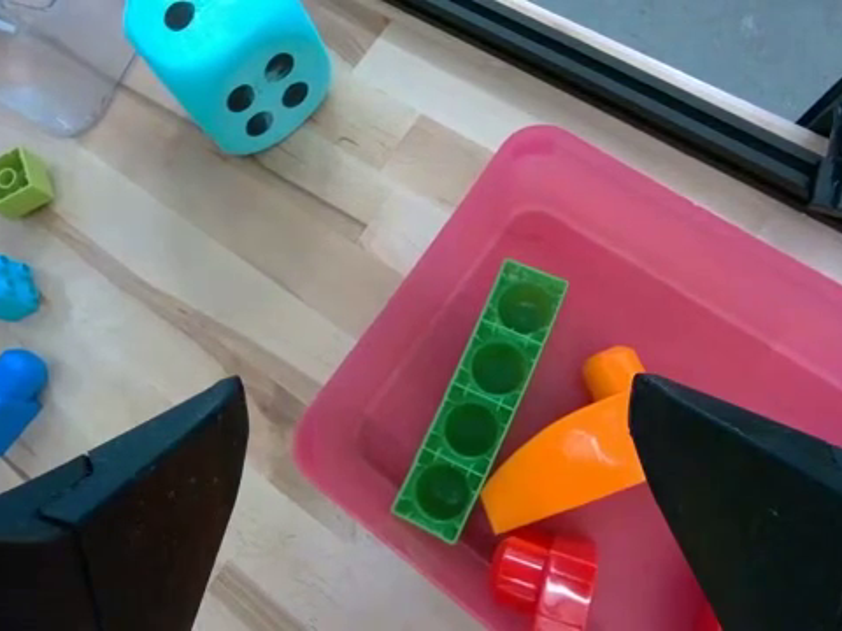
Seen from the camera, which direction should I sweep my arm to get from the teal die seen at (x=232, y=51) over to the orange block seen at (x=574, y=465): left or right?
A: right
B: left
A
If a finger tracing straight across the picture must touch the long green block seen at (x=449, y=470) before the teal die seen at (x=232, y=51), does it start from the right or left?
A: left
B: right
B
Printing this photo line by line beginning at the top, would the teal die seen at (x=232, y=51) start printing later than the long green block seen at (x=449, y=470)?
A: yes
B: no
B
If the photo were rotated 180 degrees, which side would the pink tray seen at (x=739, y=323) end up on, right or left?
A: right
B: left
B
